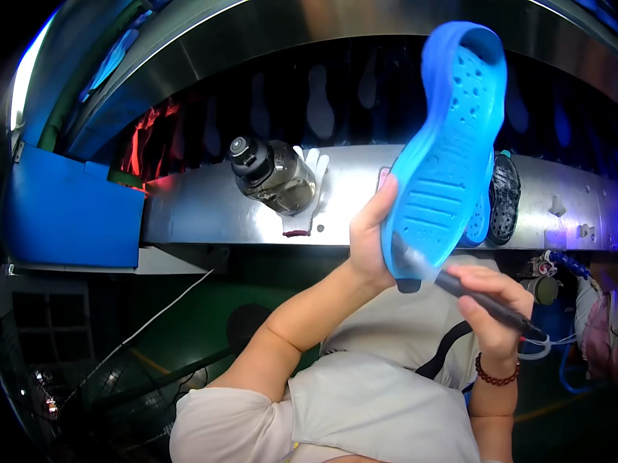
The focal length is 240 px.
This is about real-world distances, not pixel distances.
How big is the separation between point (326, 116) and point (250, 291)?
52.38 inches

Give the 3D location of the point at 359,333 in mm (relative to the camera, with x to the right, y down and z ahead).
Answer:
(82, 170, 364)

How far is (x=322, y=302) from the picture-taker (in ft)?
0.834

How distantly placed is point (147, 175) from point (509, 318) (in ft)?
3.916

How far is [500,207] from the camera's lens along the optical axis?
15.01 inches

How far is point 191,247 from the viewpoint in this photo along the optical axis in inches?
38.77

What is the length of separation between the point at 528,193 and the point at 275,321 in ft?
2.102

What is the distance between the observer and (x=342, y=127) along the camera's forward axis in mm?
594

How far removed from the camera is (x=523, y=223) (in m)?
0.373

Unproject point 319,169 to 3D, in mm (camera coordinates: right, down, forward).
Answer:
(23, -146, 547)

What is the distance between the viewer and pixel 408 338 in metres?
0.328

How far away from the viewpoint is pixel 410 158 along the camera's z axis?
17.2cm

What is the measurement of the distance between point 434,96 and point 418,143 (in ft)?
0.141

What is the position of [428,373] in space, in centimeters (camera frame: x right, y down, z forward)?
(17.8, 21.7, 28.2)

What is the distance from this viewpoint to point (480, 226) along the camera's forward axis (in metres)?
0.388

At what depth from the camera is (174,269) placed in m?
0.885
